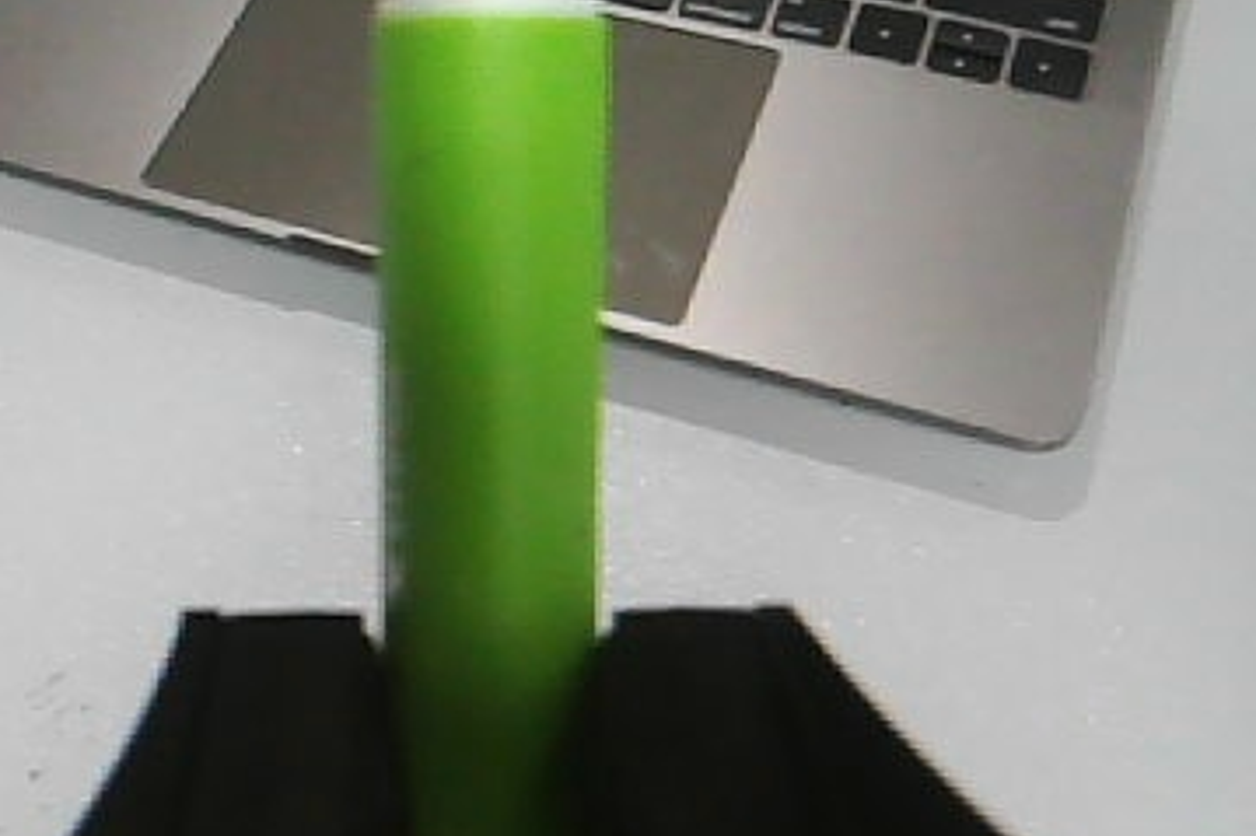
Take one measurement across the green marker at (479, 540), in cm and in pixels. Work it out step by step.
Real size ≈ 1.3 cm
Endpoints: (390, 540), (596, 540)
Apparent size = 596 - 390 = 206 px
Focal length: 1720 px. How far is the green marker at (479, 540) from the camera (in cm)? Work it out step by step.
Distance from the camera = focal length * real size / apparent size = 1720 * 1.3 / 206 = 10.9 cm
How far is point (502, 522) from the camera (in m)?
0.11
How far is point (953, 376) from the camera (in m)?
0.36
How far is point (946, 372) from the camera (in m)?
0.36
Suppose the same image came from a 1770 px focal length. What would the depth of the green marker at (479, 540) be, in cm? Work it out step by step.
Distance from the camera = focal length * real size / apparent size = 1770 * 1.3 / 206 = 11.2 cm
